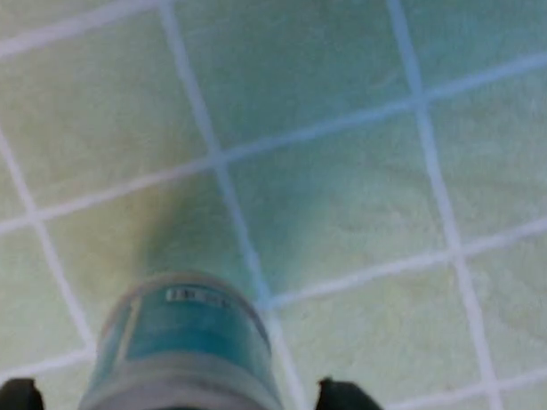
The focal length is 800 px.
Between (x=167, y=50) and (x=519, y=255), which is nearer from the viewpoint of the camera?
(x=167, y=50)

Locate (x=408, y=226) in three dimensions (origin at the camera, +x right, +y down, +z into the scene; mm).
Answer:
(33, 5, 203)

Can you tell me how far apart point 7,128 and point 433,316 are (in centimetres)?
11.6

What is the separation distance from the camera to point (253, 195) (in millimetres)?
197

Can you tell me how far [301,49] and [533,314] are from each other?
90 millimetres

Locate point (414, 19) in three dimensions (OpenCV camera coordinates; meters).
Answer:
(0.031, -0.042, 0.189)

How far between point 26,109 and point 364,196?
8.4 centimetres

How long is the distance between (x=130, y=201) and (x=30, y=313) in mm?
40

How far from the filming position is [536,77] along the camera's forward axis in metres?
0.196

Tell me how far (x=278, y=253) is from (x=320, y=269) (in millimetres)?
11

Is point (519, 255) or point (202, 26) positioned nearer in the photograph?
point (202, 26)

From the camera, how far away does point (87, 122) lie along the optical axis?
0.615 ft

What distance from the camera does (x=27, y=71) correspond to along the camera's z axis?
0.598ft

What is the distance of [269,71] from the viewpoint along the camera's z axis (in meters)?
0.188

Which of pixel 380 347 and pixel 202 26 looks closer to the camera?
pixel 202 26

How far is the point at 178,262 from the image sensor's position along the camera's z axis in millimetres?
200

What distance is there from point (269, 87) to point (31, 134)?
57mm

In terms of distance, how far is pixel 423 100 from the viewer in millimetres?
195

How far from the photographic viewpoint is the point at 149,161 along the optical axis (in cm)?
19.2

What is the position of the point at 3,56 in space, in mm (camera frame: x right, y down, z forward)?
(-62, -35, 181)

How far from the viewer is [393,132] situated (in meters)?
0.196
